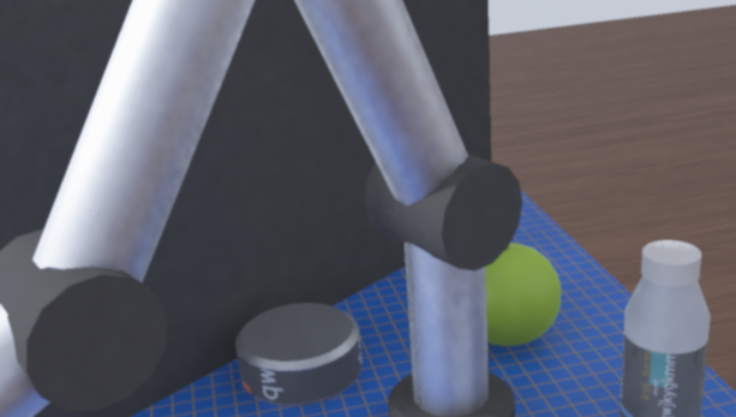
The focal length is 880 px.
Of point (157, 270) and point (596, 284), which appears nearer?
point (157, 270)

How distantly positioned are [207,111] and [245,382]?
28.2 centimetres

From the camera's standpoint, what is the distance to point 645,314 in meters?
0.477

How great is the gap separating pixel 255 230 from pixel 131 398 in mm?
141

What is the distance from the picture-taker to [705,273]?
8.211 feet

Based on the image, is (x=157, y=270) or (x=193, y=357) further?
(x=193, y=357)

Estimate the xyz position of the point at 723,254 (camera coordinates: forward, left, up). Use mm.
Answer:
(2602, -1048, -135)

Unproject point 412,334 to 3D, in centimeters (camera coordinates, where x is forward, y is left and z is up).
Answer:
(49.6, -2.5, -7.1)

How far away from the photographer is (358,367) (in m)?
0.598

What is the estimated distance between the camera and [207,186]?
23.08 inches

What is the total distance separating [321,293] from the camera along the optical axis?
2.261ft

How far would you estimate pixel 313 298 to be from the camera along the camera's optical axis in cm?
68.4

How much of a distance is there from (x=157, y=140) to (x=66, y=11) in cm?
18.9

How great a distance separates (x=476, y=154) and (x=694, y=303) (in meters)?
0.346

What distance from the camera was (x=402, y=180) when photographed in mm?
440

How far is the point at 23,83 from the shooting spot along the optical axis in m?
0.481
